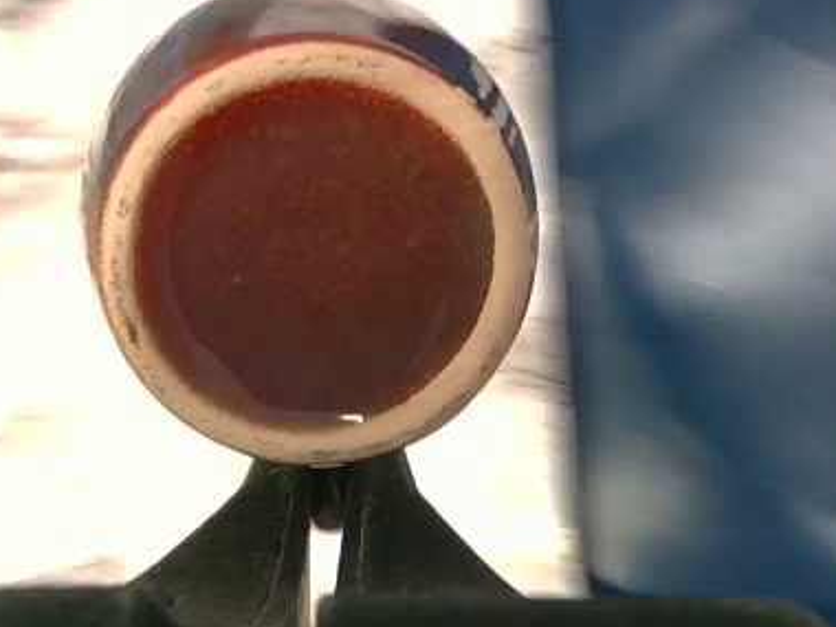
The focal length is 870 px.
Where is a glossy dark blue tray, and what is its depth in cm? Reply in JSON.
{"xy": [815, 425], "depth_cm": 27.5}
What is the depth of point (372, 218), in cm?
8.3
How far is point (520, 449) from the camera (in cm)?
31.8
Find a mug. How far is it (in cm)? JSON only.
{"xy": [311, 201], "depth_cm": 8.3}
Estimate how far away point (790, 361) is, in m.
0.28
